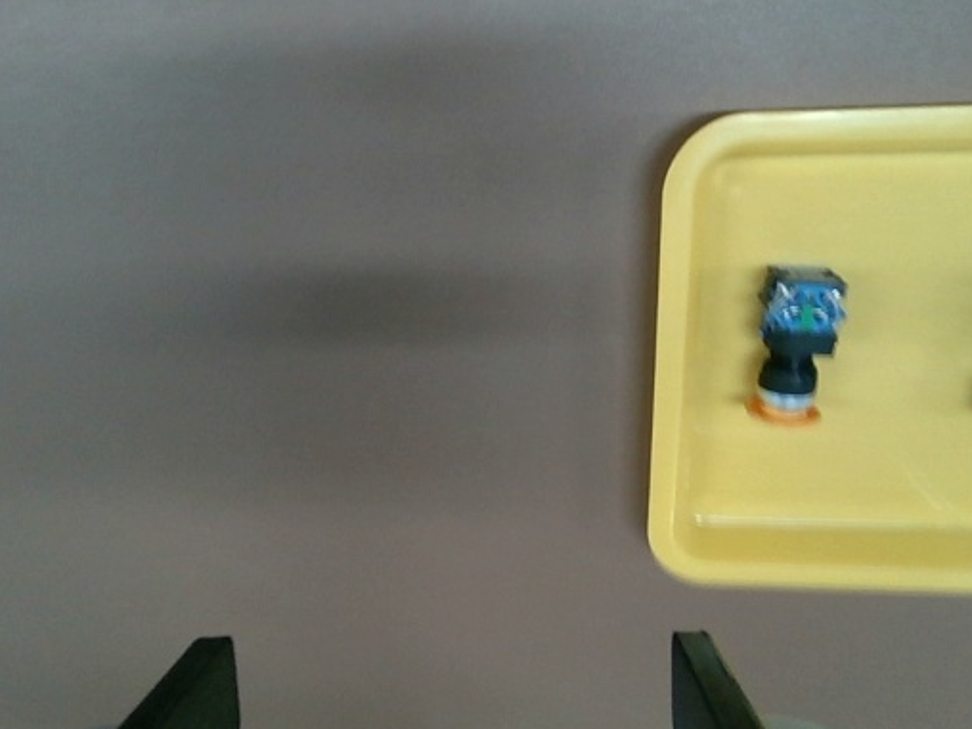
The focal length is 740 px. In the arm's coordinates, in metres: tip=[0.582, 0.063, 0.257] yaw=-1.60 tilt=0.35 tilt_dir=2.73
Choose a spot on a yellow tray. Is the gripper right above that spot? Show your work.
Yellow tray: at (944, 211)
Going straight down, the gripper lands at: (543, 284)
Offset right in the picture ≈ 0.195 m
Offset up in the picture ≈ 0.044 m
Picture right, in the arm's axes = (cos(yaw), sin(yaw)) = (cos(-1.60), sin(-1.60)) = (-0.029, -1.000)
Picture up, in the arm's axes = (-sin(yaw), cos(yaw)) = (1.000, -0.029)
Move = offset right × picture right + offset up × picture up = 0.195 × (-0.029, -1.000) + 0.044 × (1.000, -0.029) = (0.038, -0.196) m
Target = tip + move = (0.582, 0.063) + (0.038, -0.196) = (0.620, -0.133) m
Length of the move = √(0.038² + (-0.196)²) = 0.200 m
Lined up (within 0.02 m)? 0.200 ≥ 0.02, so no
